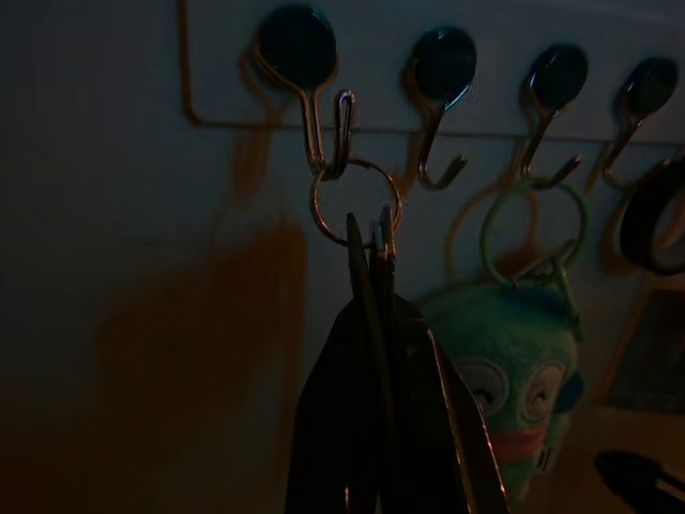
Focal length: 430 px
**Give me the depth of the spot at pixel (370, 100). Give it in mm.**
around 120 mm

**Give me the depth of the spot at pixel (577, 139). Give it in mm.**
around 162 mm

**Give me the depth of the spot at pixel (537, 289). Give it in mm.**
around 165 mm

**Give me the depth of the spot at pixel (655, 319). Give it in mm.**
around 241 mm

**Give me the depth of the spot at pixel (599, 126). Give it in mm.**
around 163 mm

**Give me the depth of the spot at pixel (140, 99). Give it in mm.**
around 101 mm

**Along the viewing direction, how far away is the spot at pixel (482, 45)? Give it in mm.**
around 126 mm

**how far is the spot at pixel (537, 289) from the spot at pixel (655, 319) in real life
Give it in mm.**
around 130 mm

